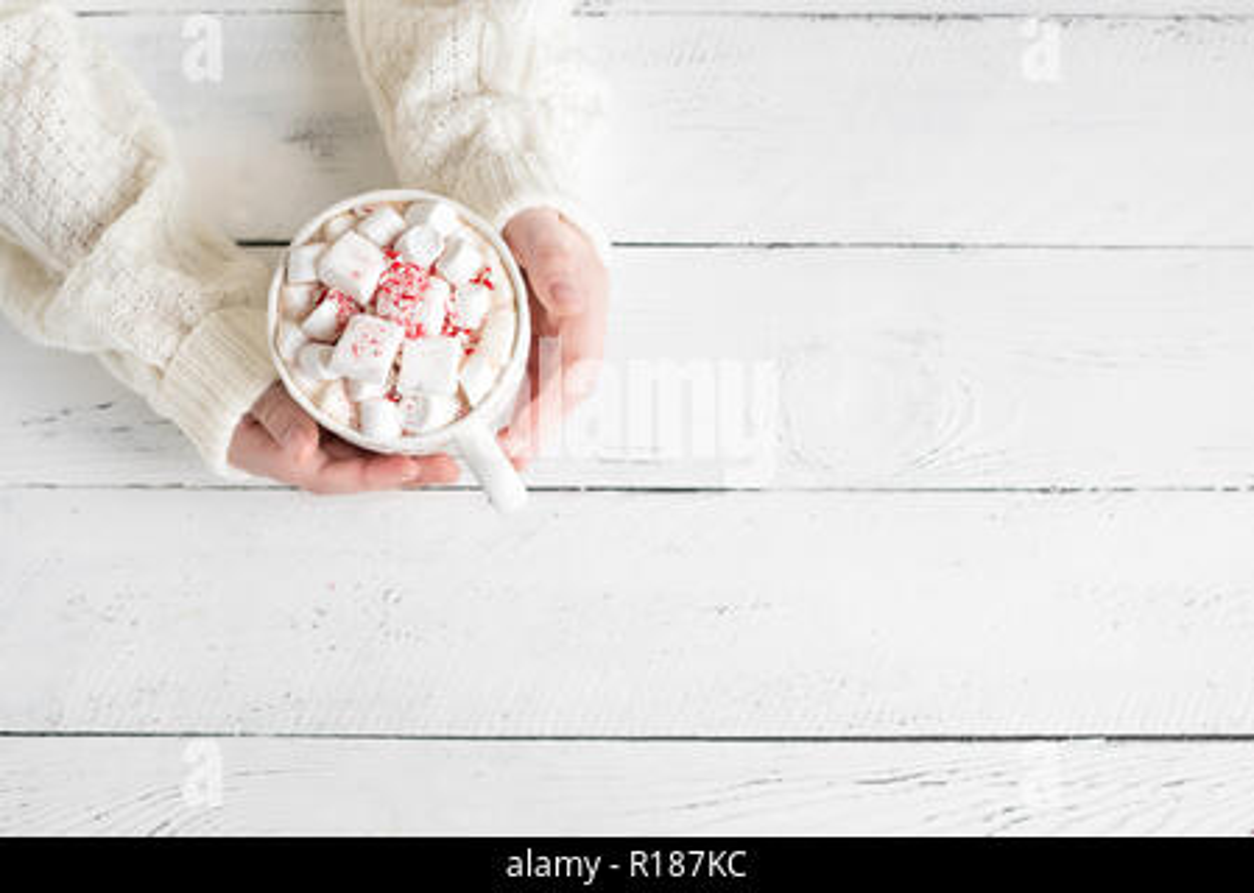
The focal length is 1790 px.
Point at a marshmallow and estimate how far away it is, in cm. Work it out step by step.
Pixel: (353, 266)
Edge pixels: (333, 246), (372, 297)
Size in the image = √((372 - 333)² + (297 - 246)²) = 64 px
True size ≈ 2.5 cm
Depth = focal length · true size / size in the image = 1790 · 2.5 / 64 = 69.9 cm
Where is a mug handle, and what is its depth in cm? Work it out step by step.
Pixel: (492, 467)
Edge pixels: (465, 425), (520, 509)
Size in the image = √((520 - 465)² + (509 - 425)²) = 100 px
True size ≈ 4.1 cm
Depth = focal length · true size / size in the image = 1790 · 4.1 / 100 = 73.4 cm
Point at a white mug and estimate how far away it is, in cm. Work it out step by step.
Pixel: (473, 422)
Edge pixels: (342, 202), (518, 509)
Size in the image = √((518 - 342)² + (509 - 202)²) = 354 px
True size ≈ 14.2 cm
Depth = focal length · true size / size in the image = 1790 · 14.2 / 354 = 71.8 cm
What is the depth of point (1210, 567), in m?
0.874
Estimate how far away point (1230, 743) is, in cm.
86.7
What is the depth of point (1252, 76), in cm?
89.6
